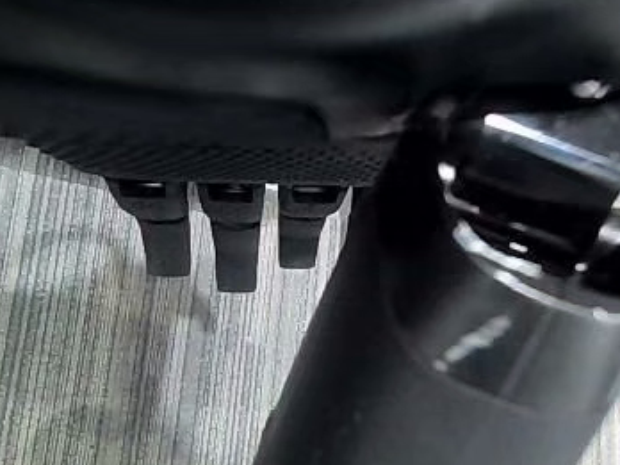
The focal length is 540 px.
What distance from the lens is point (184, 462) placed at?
63.9cm

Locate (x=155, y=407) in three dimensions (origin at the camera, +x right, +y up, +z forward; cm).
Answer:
(-18.8, -21.3, 63.5)

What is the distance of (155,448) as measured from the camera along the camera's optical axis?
626mm

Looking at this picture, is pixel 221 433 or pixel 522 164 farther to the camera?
pixel 221 433

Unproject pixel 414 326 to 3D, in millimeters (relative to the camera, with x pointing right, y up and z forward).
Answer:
(17, -15, 87)

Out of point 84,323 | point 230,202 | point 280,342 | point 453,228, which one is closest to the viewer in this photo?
point 453,228

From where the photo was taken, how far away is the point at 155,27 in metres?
0.09

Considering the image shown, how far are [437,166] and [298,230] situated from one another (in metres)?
0.12

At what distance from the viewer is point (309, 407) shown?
0.318 feet

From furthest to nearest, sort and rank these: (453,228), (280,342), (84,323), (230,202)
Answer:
(280,342)
(84,323)
(230,202)
(453,228)

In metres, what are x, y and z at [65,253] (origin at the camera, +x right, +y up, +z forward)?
(-0.283, -0.025, 0.614)

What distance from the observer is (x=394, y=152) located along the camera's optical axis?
84 mm

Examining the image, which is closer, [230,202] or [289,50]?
[289,50]

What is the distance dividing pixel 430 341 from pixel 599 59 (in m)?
0.05

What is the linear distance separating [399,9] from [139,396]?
0.63 m

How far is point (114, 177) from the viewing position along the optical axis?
125 mm

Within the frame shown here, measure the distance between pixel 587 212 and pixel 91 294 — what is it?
0.62 m

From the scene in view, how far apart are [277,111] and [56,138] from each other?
0.04 meters

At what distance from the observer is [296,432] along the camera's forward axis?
0.10 metres

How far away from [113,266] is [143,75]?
591 millimetres

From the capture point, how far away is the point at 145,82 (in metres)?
0.09

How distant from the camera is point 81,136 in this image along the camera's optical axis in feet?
0.31

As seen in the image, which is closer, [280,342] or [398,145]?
[398,145]
